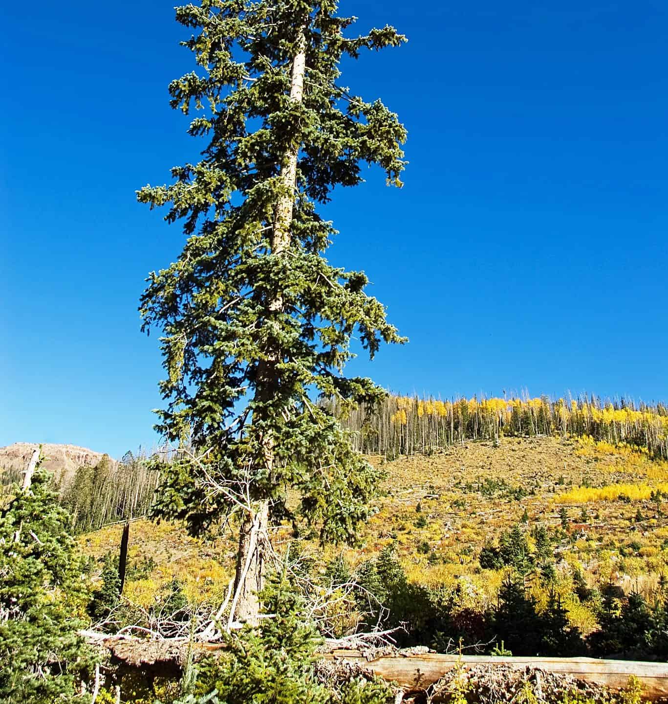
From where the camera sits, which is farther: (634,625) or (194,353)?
(634,625)

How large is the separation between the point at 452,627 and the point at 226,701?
9.45 meters

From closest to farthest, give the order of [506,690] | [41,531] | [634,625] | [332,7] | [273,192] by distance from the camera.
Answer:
1. [41,531]
2. [506,690]
3. [273,192]
4. [332,7]
5. [634,625]

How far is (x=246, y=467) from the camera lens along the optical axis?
6.35 metres

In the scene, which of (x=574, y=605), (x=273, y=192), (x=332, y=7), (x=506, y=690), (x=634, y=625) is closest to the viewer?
(x=506, y=690)

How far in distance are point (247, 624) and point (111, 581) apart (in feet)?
56.5

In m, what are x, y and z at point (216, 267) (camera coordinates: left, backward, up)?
(1.74, -7.32, 1.26)

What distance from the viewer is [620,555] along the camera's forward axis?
22953 millimetres

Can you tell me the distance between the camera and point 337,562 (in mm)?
9789

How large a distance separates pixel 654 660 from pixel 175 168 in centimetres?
1177

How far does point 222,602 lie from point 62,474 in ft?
210

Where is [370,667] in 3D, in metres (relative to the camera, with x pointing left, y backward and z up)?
(-0.40, -5.43, -3.47)

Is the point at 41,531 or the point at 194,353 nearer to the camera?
the point at 41,531

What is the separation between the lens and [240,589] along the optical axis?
19.2ft

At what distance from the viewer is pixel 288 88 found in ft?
26.4

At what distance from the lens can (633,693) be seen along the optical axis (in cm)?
525

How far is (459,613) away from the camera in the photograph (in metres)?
12.2

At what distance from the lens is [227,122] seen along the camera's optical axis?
8.29 metres

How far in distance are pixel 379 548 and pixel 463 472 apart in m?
38.3

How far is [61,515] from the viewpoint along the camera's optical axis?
15.1 ft

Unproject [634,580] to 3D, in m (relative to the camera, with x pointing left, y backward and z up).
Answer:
(-10.33, -16.94, -7.86)

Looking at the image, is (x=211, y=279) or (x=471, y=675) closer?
(x=471, y=675)

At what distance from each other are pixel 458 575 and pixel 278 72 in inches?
740
